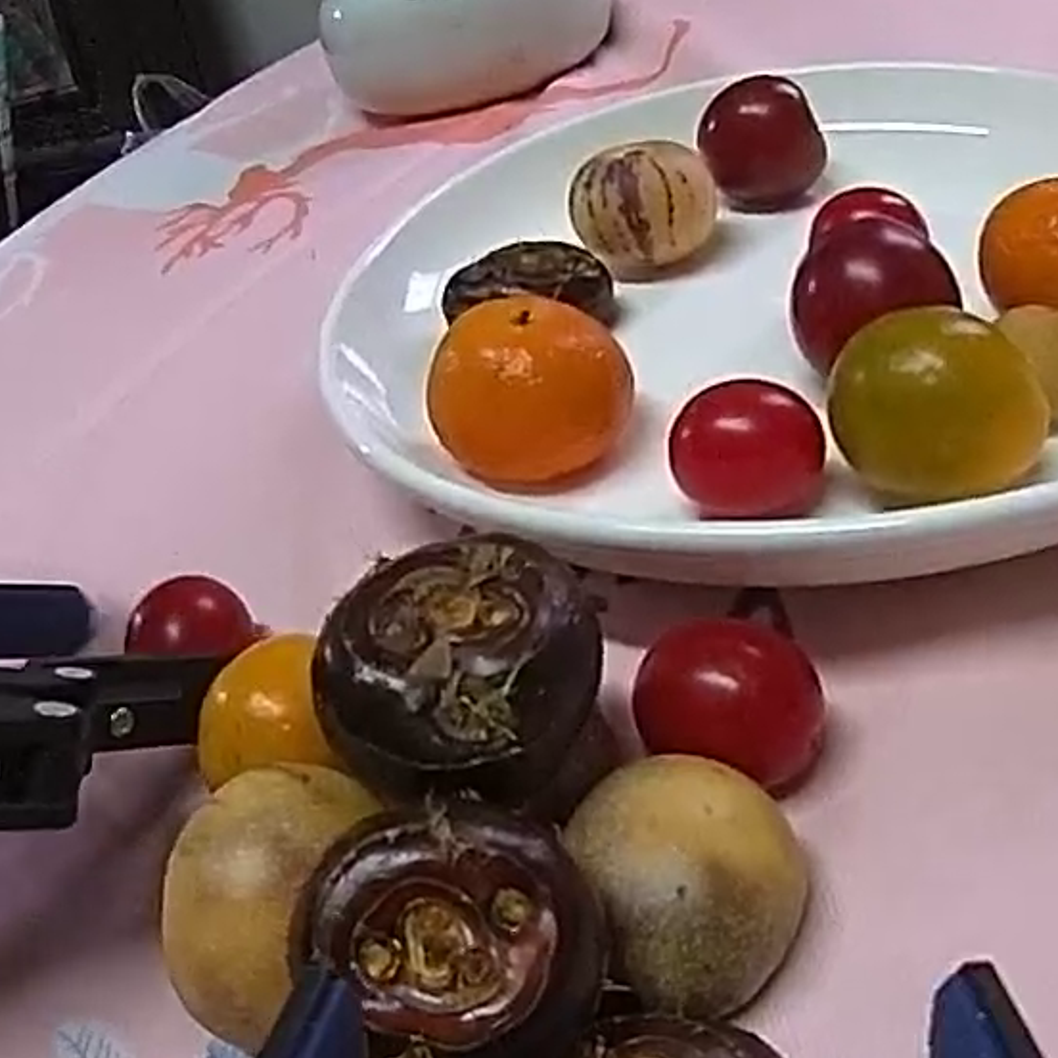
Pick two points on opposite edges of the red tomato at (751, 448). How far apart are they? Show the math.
Real size ≈ 3.1 cm
Edge pixels: (667, 448), (825, 448)
Size in pixels = 825 - 667 = 158 px
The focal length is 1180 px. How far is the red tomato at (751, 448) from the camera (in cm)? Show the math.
Distance from the camera = focal length * real size / size in pixels = 1180 * 3.1 / 158 = 23.2 cm
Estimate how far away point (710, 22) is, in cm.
47.8
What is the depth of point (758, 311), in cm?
30.1
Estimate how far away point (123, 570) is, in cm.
29.3
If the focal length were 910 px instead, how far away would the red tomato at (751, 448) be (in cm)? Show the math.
Distance from the camera = focal length * real size / size in pixels = 910 * 3.1 / 158 = 17.9 cm
